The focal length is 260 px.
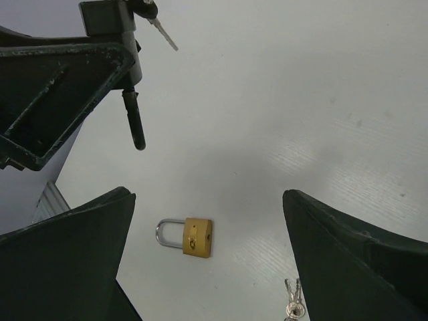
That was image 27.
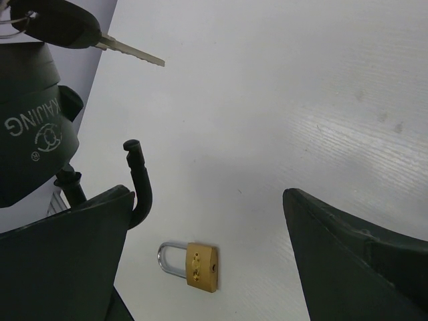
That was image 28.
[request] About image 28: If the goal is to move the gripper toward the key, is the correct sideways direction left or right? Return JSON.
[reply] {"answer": "left"}
